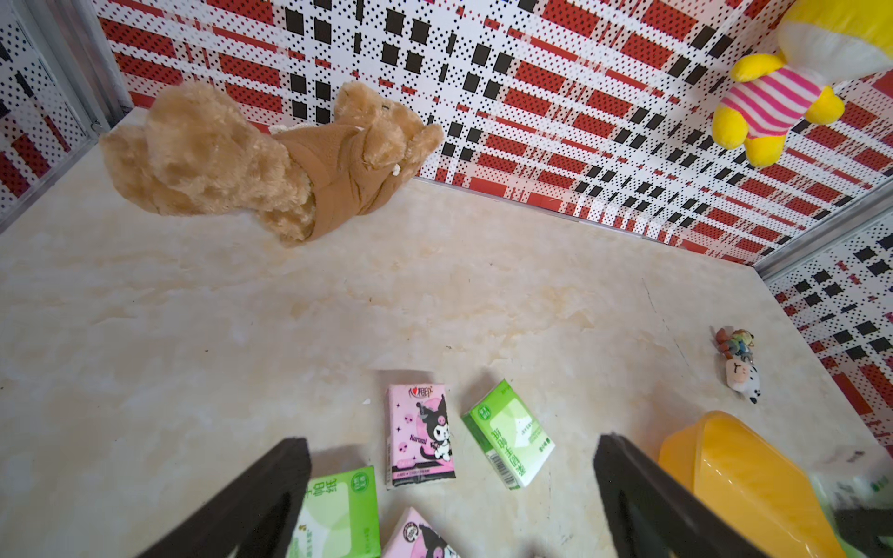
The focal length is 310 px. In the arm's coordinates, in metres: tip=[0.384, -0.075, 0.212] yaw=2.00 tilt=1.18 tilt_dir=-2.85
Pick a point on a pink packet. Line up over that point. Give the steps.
Pink packet: pixel (420, 435)
Going straight down, the gripper lands at: (373, 507)
Offset right in the image: about 0.031 m
Offset up in the image: about 0.046 m
Image right, in the arm's axes = (cos(yaw), sin(yaw)) = (cos(2.00), sin(2.00)) = (-0.416, 0.909)
Image up, in the arm's axes = (-sin(yaw), cos(yaw)) = (-0.909, -0.416)
Move = offset right * image right + offset up * image up = 0.031 * (-0.416, 0.909) + 0.046 * (-0.909, -0.416) = (-0.055, 0.009) m
Goal = tip + move = (0.384, -0.075) + (-0.055, 0.009) = (0.329, -0.066) m
Length of the move = sqrt((-0.055)^2 + 0.009^2) = 0.056 m
Lined up before the move (within 0.02 m)? 0.056 >= 0.02, so no
